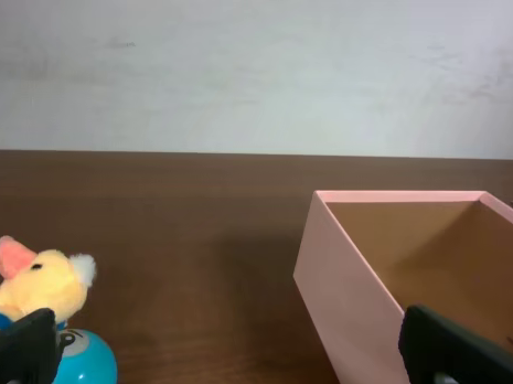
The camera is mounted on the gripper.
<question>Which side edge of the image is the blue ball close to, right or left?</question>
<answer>left</answer>
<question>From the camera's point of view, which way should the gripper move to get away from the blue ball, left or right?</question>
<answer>right</answer>
